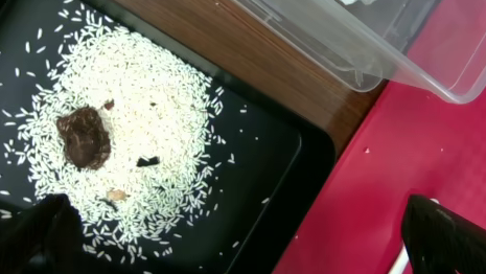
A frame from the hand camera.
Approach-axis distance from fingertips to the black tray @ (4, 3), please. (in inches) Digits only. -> 5.9
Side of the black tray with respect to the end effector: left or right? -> left
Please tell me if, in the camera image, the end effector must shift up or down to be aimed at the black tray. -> up
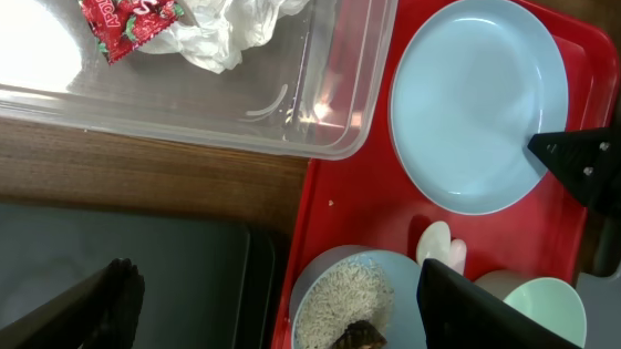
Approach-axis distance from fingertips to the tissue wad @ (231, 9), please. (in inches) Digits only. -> 6.1
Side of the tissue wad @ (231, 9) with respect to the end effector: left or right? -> left
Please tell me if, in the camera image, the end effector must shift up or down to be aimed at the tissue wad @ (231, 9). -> up
